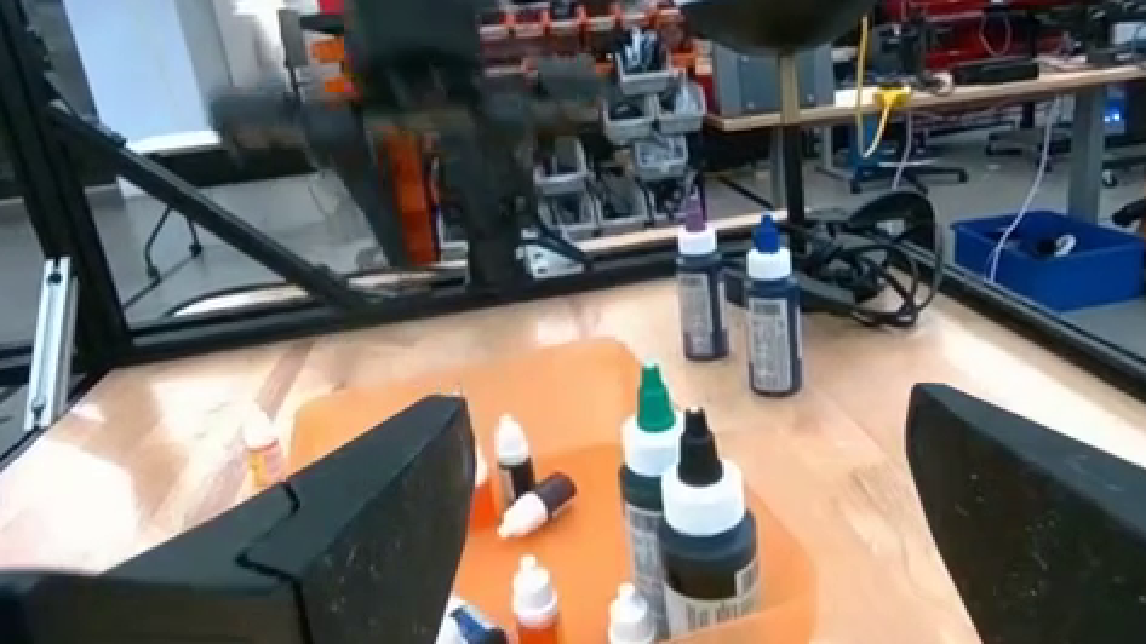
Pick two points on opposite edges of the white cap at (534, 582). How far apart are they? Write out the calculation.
Real size ≈ 2.4 cm
Edge pixels: (534, 558), (534, 625)
Size in the image = 625 − 558 = 67 px
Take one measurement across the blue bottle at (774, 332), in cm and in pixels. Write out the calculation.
Real size ≈ 11.4 cm
Edge pixels: (774, 221), (774, 395)
Size in the image = 395 − 221 = 174 px
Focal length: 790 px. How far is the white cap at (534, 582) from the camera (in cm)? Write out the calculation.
Depth = focal length × real size / size in the image = 790 × 2.4 / 67 = 28.3 cm
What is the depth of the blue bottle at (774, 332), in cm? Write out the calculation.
Depth = focal length × real size / size in the image = 790 × 11.4 / 174 = 51.8 cm
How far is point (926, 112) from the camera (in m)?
2.305
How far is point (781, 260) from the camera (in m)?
0.490
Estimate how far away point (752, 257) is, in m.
0.497
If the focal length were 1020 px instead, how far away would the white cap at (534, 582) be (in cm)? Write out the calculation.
Depth = focal length × real size / size in the image = 1020 × 2.4 / 67 = 36.5 cm
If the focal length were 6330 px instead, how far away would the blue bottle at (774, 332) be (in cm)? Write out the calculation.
Depth = focal length × real size / size in the image = 6330 × 11.4 / 174 = 414.7 cm
